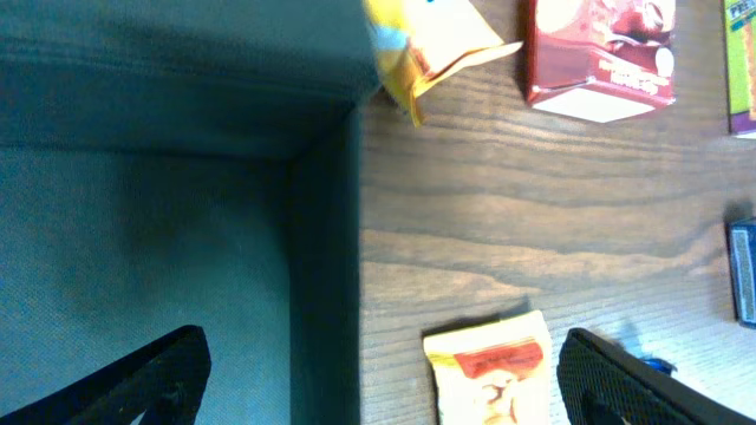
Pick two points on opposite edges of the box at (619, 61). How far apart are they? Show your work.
Actual size ~ 7.1 cm
Endpoints: (529, 61), (673, 61)
Apparent size = 673 - 529 = 144 px
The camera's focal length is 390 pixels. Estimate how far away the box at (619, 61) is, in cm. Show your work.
Depth = focal length * actual size / apparent size = 390 * 7.1 / 144 = 19.2 cm
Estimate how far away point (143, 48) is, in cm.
7.0
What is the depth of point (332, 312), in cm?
9.8
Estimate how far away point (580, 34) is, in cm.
17.5
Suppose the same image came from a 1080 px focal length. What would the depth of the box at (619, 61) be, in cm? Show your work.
Depth = focal length * actual size / apparent size = 1080 * 7.1 / 144 = 53.2 cm
